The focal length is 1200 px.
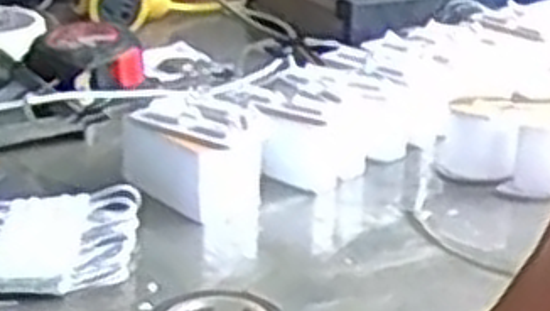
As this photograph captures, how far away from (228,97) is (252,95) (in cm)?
1.8

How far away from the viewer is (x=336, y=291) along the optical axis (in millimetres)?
591

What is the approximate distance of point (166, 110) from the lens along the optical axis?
699mm

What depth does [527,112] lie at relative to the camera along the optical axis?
28.08 inches

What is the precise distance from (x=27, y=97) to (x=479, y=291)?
36.0 centimetres

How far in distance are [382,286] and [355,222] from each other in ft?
0.37

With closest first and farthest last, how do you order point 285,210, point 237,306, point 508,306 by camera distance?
point 508,306 → point 237,306 → point 285,210

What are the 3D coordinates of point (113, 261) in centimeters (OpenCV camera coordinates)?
(-8.1, 5.3, 59.8)

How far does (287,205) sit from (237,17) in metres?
0.44

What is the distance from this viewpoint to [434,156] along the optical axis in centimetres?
80.9

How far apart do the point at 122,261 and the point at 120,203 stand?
59 mm

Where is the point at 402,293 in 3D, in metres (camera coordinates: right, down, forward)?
(0.064, 0.069, 0.597)

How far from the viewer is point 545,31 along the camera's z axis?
2.963 feet

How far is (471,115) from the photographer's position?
0.72 m

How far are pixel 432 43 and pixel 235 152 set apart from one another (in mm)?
243

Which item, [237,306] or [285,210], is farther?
[285,210]

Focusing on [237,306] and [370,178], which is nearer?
[237,306]

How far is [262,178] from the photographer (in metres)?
0.70

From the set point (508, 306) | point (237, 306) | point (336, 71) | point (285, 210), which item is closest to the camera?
point (508, 306)

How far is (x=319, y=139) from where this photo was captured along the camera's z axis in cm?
71.4

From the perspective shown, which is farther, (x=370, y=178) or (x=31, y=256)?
(x=370, y=178)

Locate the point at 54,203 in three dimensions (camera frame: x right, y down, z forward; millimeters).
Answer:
(-122, 27, 661)

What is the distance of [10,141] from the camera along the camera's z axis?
77.1 cm
